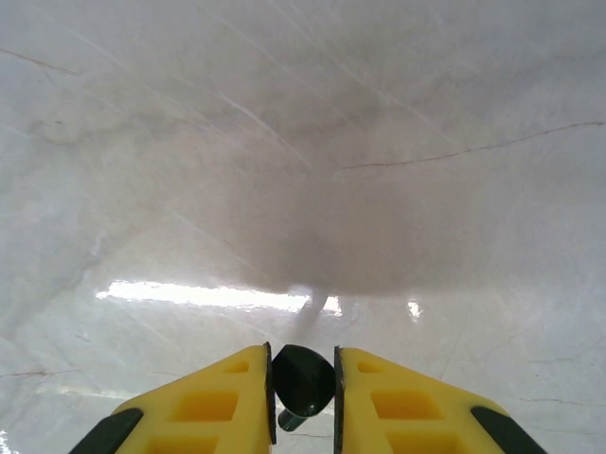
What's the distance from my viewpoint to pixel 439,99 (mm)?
~88 mm
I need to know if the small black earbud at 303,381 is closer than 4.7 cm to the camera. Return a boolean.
False
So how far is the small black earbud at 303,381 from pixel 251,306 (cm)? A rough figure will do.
~3 cm
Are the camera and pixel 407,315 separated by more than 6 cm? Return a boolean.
True
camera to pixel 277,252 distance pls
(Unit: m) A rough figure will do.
~0.11 m
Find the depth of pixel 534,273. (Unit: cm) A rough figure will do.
~10 cm
